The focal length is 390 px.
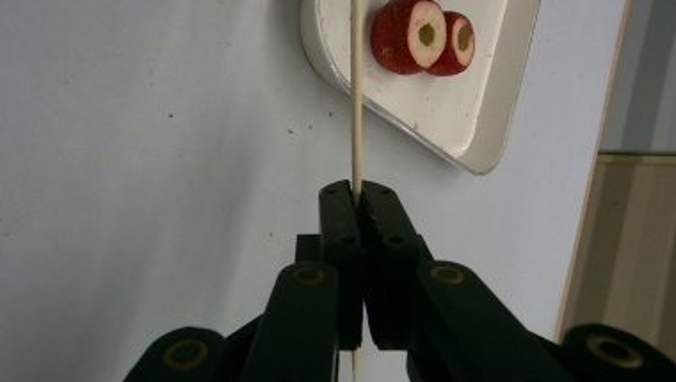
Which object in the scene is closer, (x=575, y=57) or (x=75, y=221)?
(x=75, y=221)

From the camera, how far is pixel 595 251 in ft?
4.159

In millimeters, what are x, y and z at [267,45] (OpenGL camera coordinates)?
(-25, 51, -133)

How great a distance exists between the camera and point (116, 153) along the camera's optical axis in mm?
104

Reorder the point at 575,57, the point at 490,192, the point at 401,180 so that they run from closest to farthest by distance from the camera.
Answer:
the point at 401,180 → the point at 490,192 → the point at 575,57

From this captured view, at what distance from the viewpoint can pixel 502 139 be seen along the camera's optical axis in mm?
223

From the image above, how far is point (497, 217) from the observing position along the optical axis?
27.0 cm

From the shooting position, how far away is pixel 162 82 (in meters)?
0.110

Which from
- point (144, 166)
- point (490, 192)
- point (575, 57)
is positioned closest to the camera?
point (144, 166)

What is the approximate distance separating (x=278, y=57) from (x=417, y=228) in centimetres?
11.5

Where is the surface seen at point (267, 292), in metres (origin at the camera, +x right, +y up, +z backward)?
(-0.027, -0.038, -0.145)

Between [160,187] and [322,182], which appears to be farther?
[322,182]

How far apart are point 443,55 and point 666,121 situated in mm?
1446

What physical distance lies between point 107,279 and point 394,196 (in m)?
0.083

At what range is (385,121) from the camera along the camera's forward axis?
0.180 metres

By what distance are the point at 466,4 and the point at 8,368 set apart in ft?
0.791

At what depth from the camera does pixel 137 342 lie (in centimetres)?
11.4

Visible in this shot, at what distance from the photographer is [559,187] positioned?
344 mm

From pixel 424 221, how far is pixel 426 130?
0.049 metres

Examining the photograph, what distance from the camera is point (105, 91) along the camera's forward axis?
0.330 ft

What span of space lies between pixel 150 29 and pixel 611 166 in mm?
1504

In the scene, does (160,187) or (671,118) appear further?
(671,118)

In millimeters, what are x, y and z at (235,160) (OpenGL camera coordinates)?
(-35, 10, -130)
